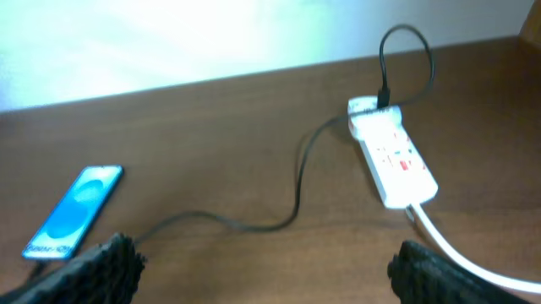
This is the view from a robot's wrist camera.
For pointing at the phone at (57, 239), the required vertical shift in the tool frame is down.
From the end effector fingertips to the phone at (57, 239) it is 39 centimeters.
